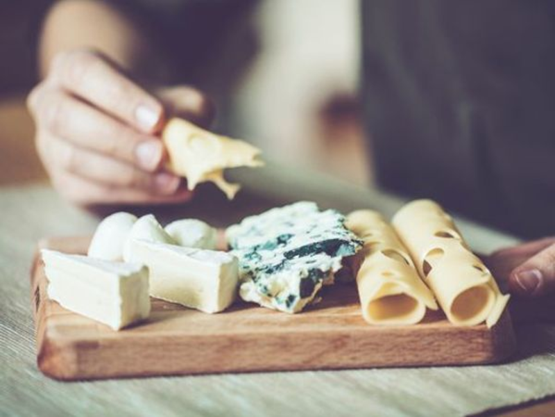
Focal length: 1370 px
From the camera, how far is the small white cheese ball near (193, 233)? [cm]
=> 89.8 centimetres
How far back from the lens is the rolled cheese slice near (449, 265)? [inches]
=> 33.5 inches
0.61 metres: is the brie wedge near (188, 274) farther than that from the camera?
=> Yes
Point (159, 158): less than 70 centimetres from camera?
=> No
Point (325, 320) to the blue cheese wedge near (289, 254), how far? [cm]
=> 5.2 centimetres
